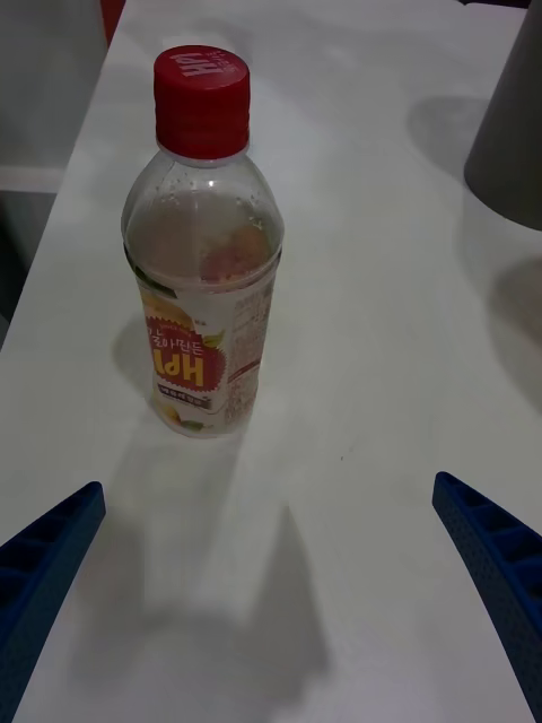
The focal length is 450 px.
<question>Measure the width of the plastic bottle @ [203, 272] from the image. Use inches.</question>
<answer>2.5 in</answer>
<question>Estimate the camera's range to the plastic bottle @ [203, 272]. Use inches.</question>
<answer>6.4 in</answer>
